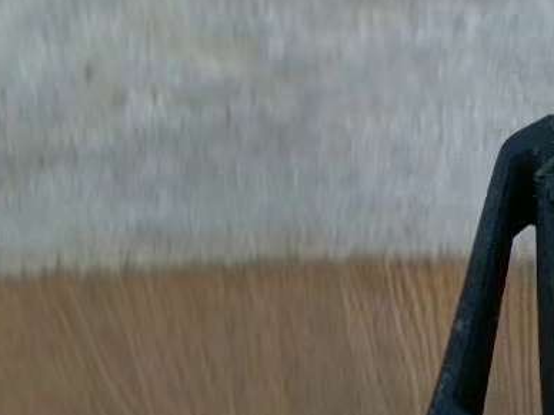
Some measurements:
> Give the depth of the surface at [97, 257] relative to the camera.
20.9 inches
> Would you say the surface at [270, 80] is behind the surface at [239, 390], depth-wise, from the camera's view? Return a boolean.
False
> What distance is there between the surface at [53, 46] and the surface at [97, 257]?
4.6 inches
